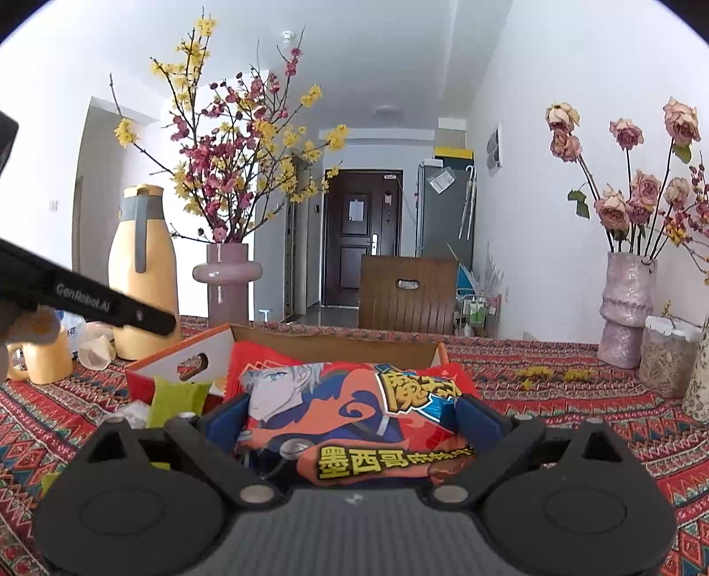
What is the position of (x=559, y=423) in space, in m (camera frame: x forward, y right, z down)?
(0.338, 0.252, 0.128)

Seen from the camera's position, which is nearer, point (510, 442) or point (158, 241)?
point (510, 442)

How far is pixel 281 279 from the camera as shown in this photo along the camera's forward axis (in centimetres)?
354.9

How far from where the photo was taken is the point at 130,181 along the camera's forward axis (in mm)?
2813

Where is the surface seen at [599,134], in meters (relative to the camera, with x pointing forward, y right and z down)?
(0.724, 0.801, -0.610)

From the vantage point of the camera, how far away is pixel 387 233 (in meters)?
4.770

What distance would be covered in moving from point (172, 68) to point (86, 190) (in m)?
4.127

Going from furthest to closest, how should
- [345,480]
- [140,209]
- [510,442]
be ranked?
[140,209]
[345,480]
[510,442]

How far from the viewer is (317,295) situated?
187.92 inches

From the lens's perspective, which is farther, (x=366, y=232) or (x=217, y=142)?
(x=366, y=232)

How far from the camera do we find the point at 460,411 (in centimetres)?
11.9

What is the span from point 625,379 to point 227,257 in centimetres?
80.4

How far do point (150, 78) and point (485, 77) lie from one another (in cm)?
324.0

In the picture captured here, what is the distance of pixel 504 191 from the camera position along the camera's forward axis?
1.913m

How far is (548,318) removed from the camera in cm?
124.5

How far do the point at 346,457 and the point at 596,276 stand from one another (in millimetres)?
1113

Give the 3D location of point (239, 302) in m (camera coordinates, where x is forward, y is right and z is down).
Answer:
(0.631, -0.231, -0.035)

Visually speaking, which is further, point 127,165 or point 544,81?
point 127,165

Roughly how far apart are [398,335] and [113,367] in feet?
1.938

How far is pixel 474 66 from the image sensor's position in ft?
6.624

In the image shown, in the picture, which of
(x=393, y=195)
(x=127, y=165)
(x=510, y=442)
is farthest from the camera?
(x=393, y=195)

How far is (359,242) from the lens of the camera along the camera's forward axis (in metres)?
4.828

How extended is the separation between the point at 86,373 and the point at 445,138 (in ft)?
13.264
